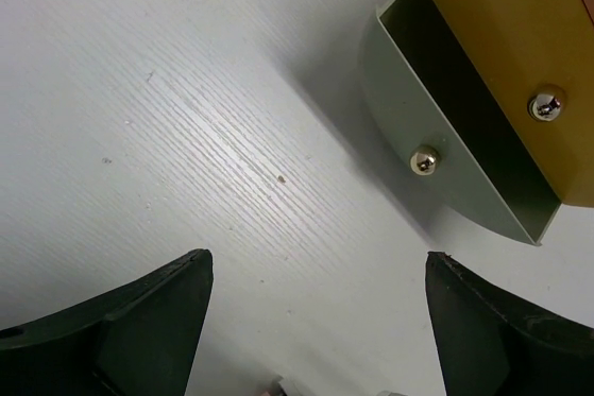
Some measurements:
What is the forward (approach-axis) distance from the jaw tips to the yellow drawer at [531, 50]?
Approximately 15.2 cm.

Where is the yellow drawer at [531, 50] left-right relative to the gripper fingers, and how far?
Right: 12.4 cm.

